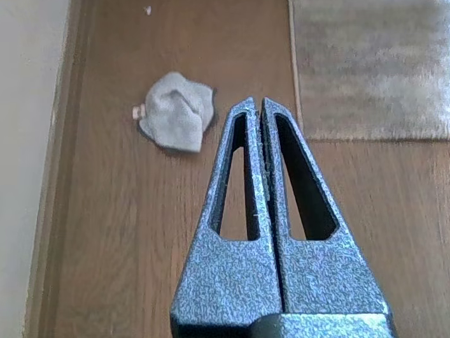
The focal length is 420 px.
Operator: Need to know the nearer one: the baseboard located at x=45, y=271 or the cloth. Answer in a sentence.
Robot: Of the cloth and the baseboard located at x=45, y=271, the one nearer the lens is the baseboard.
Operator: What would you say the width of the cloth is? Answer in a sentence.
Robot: The real-world width of the cloth is close to 11.6 centimeters.
